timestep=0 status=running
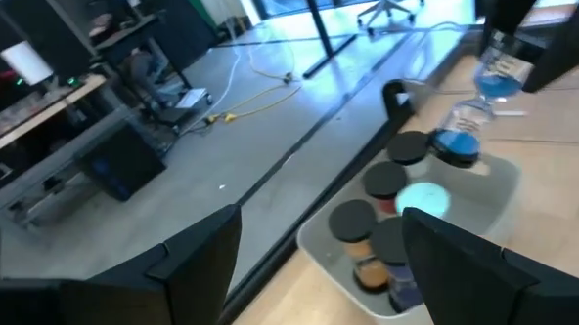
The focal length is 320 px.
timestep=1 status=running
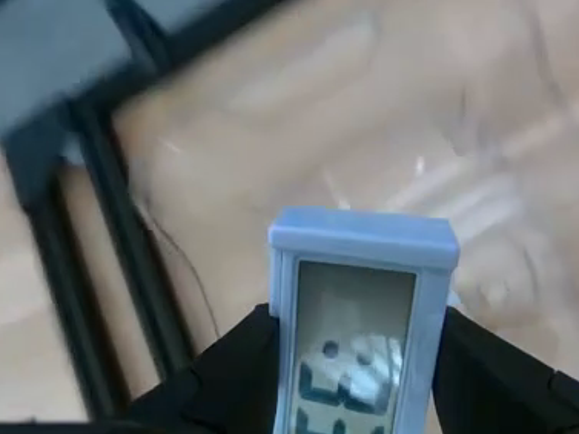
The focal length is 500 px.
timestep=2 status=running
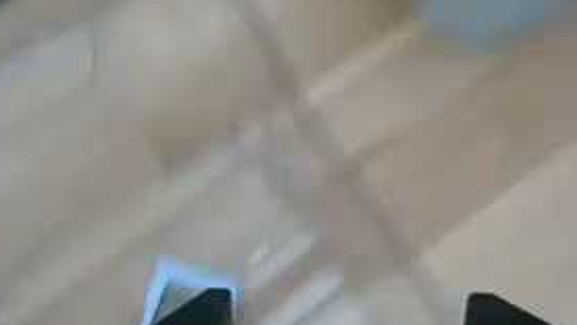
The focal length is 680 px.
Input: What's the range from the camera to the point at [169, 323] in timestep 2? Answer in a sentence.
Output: Along the camera's viewing axis, the point at [169, 323] in timestep 2 is 0.09 metres out.
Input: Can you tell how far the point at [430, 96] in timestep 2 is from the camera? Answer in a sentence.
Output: From the lens, the point at [430, 96] in timestep 2 is about 0.30 metres away.
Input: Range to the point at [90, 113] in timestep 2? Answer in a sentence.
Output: From the lens, the point at [90, 113] in timestep 2 is about 0.32 metres away.
